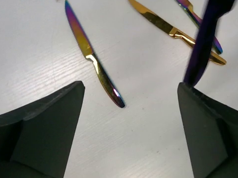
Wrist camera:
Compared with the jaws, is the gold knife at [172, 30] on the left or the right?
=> Right.
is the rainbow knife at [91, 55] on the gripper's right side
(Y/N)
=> N.
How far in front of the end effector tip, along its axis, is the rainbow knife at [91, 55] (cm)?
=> Approximately 14.0 cm.
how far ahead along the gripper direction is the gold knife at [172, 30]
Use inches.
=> Approximately 7.4 in.
